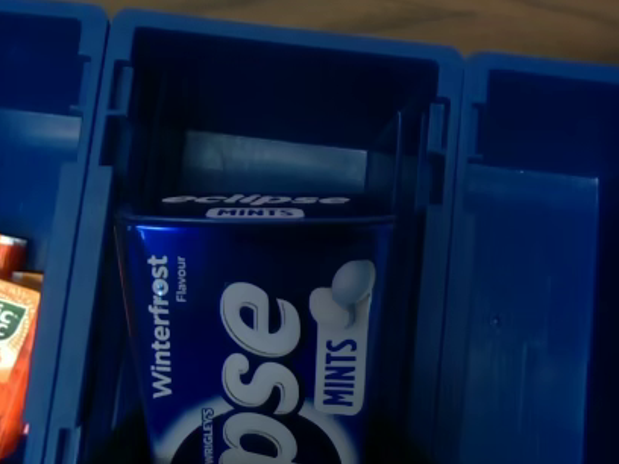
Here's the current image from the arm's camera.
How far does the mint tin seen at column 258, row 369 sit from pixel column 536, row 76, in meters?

Somewhere around 0.125 m.

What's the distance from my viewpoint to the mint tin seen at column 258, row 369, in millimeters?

Roughly 65 mm from the viewpoint.

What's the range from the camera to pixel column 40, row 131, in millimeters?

202 mm.

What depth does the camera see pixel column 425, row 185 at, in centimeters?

The camera is 14.5 cm from pixel column 425, row 185.

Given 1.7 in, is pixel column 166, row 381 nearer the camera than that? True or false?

False.

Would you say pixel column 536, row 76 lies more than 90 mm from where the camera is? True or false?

True.

